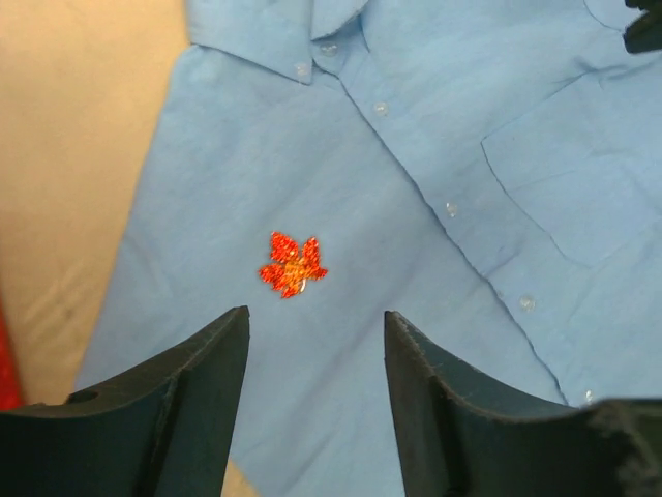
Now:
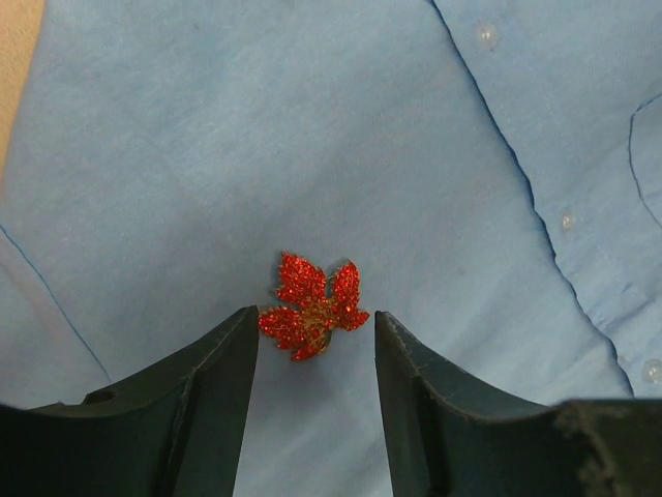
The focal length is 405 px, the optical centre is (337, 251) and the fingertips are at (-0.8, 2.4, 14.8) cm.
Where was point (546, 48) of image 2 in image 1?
[417, 111]
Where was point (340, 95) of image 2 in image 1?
[299, 146]
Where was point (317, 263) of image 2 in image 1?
[294, 239]
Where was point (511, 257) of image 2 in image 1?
[414, 230]
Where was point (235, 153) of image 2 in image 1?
[244, 179]
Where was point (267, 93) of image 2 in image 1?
[261, 147]
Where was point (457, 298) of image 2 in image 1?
[383, 259]
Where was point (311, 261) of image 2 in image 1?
[291, 238]
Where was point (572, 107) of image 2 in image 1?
[439, 140]
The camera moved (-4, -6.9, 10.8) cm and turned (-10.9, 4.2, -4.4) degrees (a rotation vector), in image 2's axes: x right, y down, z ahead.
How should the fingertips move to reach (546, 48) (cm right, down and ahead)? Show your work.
Match in image 1: (417, 111)
Lens distortion: small
With the camera's turn undone = (417, 111) rotated by (10.9, -4.2, 4.4) degrees = (406, 26)
Parallax in x = 406 - 546 = -140 px
Pixels from centre = 406 - 337 = 69 px
Depth = (focal length * move right - pixels from centre * move ahead) / parallax = (405 * (-4) - 69 * 10.8) / (-140) = (-1620 - 745.2) / (-140) = -2365.2 / (-140) = 16.9 cm
Right of the camera: about 8.9 cm
Down from the camera: about -8.6 cm
Offset = (right, down, depth) - fingertips = (8.9, -8.6, 16.9) - (-0.8, 2.4, 14.8) = (9.7, -11.0, 2.1) cm
Would closing now pinch that exact spot? no
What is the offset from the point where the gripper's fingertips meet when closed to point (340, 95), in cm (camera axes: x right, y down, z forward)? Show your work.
Match in image 1: (299, 146)
Lens distortion: small
With the camera's turn undone = (299, 146) rotated by (10.9, -4.2, 4.4) degrees = (277, 53)
Parallax in x = 277 - 340 = -63 px
Pixels from centre = 277 - 337 = -60 px
Depth = (focal length * move right - pixels from centre * move ahead) / parallax = (405 * (-4) - (-60) * 10.8) / (-63) = (-1620 - (-648)) / (-63) = -972 / (-63) = 15.4 cm
Right of the camera = (x - centre x) * depth / focal length = (340 - 337) * 15.4 / 405 = 0.1 cm
Down from the camera = (y - centre y) * depth / focal length = (95 - 251) * 15.4 / 405 = -5.9 cm
Offset = (right, down, depth) - fingertips = (0.1, -5.9, 15.4) - (-0.8, 2.4, 14.8) = (0.9, -8.3, 0.6) cm
Would closing now pinch that exact spot? no
